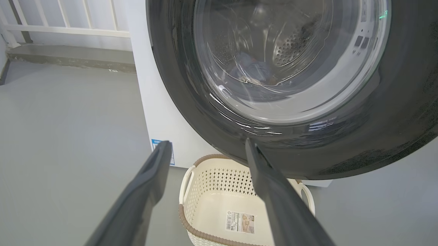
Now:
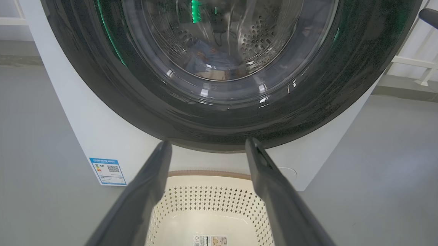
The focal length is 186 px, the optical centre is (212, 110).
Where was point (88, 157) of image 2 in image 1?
[150, 138]
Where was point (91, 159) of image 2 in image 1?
[152, 140]
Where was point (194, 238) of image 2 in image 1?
[227, 213]
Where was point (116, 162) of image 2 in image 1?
[170, 144]
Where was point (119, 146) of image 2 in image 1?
[174, 131]
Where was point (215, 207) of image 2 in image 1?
[245, 191]
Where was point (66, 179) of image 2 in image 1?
[127, 158]
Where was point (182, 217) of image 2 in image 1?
[218, 195]
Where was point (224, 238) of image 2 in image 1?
[252, 216]
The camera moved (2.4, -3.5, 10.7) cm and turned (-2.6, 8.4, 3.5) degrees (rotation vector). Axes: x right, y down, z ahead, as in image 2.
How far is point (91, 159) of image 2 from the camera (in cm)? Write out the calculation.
Match in image 1: (152, 140)
Lens distortion: small
With the camera's turn undone = (152, 140) rotated by (2.6, -8.4, -3.5) degrees = (123, 138)
Parallax in x = 123 - 91 = 32 px
Pixels from centre = 123 - 212 = -89 px
Depth = (focal length * move right - pixels from centre * move ahead) / parallax = (186 * 2.4 - (-89) * 10.7) / 32 = (446.4 - (-952.3)) / 32 = 1398.7 / 32 = 43.7 cm
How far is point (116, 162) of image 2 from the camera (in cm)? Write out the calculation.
Match in image 1: (170, 144)
Lens distortion: small
With the camera's turn undone = (170, 144) rotated by (2.6, -8.4, -3.5) degrees = (143, 140)
Parallax in x = 143 - 116 = 27 px
Pixels from centre = 143 - 212 = -69 px
Depth = (focal length * move right - pixels from centre * move ahead) / parallax = (186 * 2.4 - (-69) * 10.7) / 27 = (446.4 - (-738.3)) / 27 = 1184.7 / 27 = 43.9 cm
